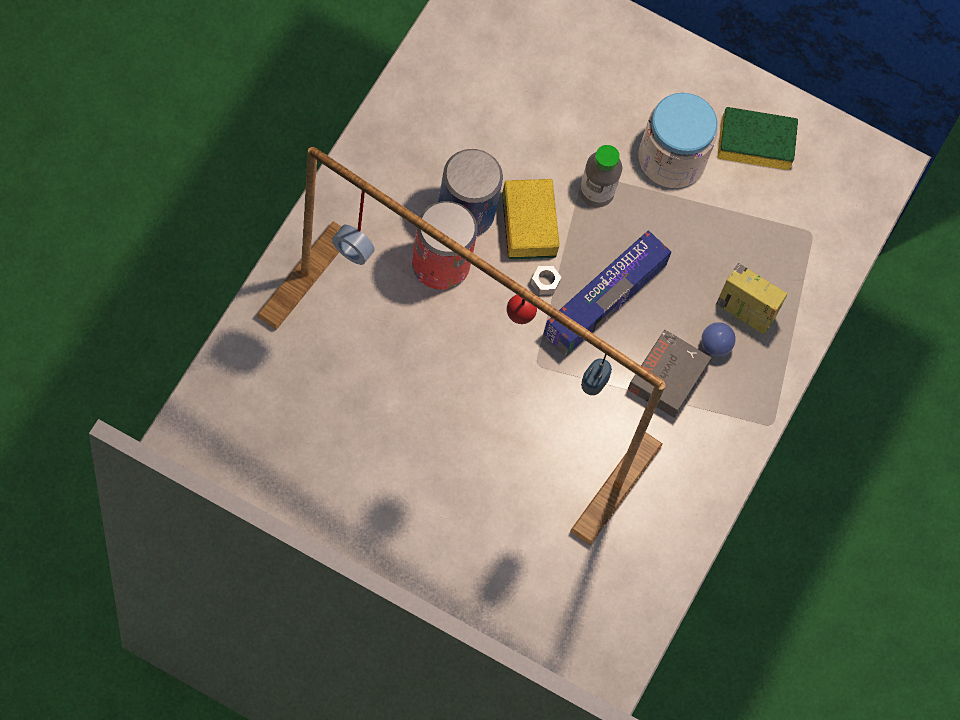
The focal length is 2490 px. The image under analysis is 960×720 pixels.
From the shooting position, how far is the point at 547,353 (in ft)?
10.196

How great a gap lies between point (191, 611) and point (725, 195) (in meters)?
0.879

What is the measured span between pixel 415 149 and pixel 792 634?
1.026 m

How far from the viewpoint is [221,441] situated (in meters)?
3.026

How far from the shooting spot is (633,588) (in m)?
3.003

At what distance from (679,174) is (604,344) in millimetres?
499

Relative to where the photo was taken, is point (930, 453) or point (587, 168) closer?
point (587, 168)

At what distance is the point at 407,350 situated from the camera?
3093 mm

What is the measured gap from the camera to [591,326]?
3.091m

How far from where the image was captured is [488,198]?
3.063 meters

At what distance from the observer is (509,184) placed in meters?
3.153

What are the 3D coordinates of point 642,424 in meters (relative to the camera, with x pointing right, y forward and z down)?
(0.184, 2.830, 0.073)

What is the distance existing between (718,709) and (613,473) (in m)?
0.763

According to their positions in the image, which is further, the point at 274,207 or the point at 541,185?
the point at 274,207

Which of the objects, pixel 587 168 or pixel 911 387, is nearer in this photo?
pixel 587 168

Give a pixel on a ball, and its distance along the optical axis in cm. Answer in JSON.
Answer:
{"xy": [718, 339], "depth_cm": 309.1}

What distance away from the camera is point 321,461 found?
3.028m

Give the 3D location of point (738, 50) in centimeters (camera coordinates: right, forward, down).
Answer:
(38.2, 368.8, -45.8)
